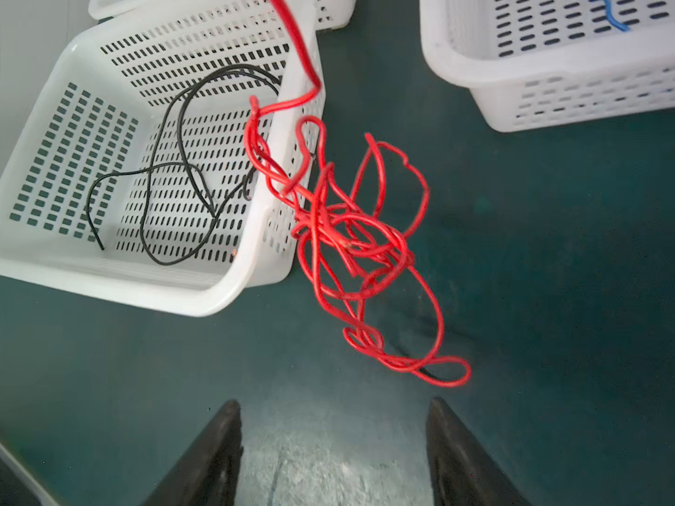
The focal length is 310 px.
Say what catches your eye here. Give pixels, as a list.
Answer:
- black cable (179, 170)

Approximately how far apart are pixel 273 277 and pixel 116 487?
0.798 ft

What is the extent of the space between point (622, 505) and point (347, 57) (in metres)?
0.38

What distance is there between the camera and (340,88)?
0.32m

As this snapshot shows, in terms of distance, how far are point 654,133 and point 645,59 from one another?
11.7 centimetres

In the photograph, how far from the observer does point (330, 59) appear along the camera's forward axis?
1.110 ft

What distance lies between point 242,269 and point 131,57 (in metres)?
0.34

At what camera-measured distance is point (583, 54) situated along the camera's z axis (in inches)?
5.35

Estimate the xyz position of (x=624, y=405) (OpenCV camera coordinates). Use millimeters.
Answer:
(160, 80, 182)

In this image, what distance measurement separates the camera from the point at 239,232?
0.31 meters

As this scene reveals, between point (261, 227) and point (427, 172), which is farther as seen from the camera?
point (427, 172)

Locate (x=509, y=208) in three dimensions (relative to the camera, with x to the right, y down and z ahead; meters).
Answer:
(0.124, -0.031, 0.231)

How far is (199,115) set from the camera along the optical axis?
1.271ft

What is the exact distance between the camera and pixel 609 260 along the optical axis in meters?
0.20

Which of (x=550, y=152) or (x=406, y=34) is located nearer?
(x=550, y=152)

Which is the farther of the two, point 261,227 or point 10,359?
point 10,359

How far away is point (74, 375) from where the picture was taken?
0.36 meters

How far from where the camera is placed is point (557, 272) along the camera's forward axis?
210mm
